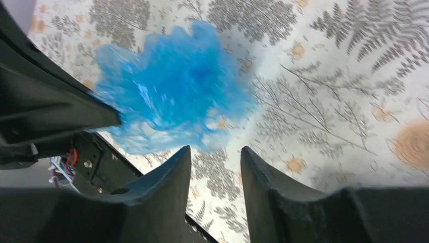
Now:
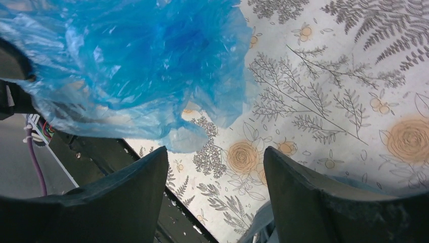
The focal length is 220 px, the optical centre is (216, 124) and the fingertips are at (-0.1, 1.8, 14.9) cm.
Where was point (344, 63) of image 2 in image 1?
[340, 76]
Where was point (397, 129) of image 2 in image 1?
[405, 136]
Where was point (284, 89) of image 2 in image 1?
[285, 108]
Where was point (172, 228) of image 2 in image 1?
out of view
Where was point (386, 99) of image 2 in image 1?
[388, 108]
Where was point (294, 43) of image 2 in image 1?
[288, 63]
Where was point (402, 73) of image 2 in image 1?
[401, 80]
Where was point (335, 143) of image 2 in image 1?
[343, 156]
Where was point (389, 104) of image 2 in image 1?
[392, 112]
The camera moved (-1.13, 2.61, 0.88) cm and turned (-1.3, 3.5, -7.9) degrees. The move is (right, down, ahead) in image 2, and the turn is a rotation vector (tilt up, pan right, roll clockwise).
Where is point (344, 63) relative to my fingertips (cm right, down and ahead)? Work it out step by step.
Same point in image 1: (340, 76)
Lens distortion: small
Without the rotation = (340, 76) rotated by (1.3, -3.5, 7.9) degrees = (329, 89)
Disparity in y = 89 − 63 = 26 px
Pixels from centre = 89 − 124 = -35 px
Depth = (focal length × move down − pixels from centre × move ahead) / disparity = (220 × 2.61 − (-35) × 0.88) / 26 = (574.2 − (-30.8)) / 26 = 605 / 26 = 23.3 cm
Right of the camera = (x − centre x) × depth / focal length = (344 − 216) × 23.3 / 220 = 13.6 cm
Down from the camera = (y − centre y) × depth / focal length = (63 − 124) × 23.3 / 220 = -6.5 cm
From the fingertips = (right, down, depth) − fingertips = (13.6, -6.5, 23.3) − (-0.1, 1.8, 14.9) = (13.7, -8.3, 8.4) cm
Would the fingertips close on that exact spot? no
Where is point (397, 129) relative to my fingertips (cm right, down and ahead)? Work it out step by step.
Same point in image 1: (405, 136)
Lens distortion: small
Without the rotation = (405, 136) rotated by (1.3, -3.5, 7.9) degrees = (380, 154)
Disparity in y = 154 − 129 = 25 px
Pixels from centre = 154 − 124 = 30 px
Depth = (focal length × move down − pixels from centre × move ahead) / disparity = (220 × 2.61 − 30 × 0.88) / 25 = (574.2 − 26.4) / 25 = 547.8 / 25 = 21.9 cm
Right of the camera ≈ 18.4 cm
Down from the camera ≈ 0.5 cm
From the fingertips = (right, down, depth) − fingertips = (18.4, 0.5, 21.9) − (-0.1, 1.8, 14.9) = (18.5, -1.3, 7.0) cm
Would the fingertips close on that exact spot? no
